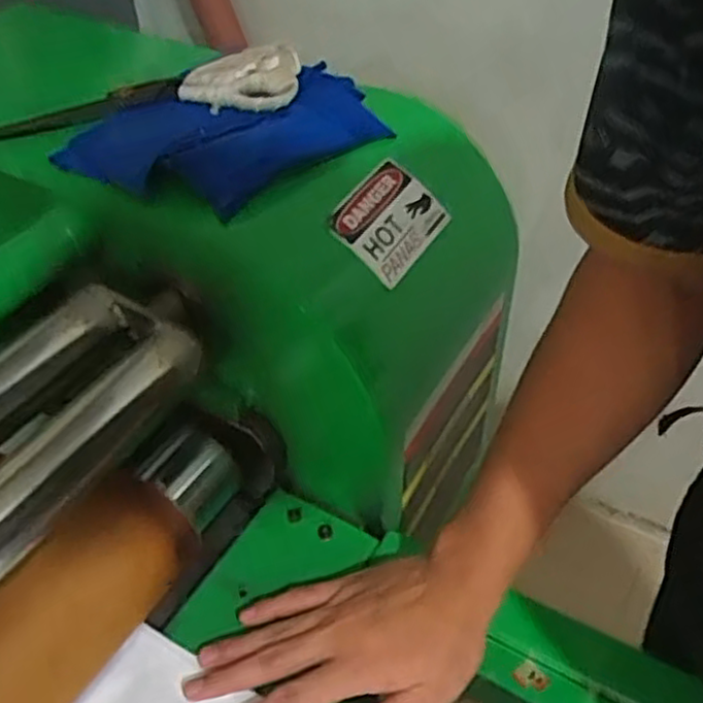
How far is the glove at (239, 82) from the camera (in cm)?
63.8
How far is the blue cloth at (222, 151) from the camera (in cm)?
60.5
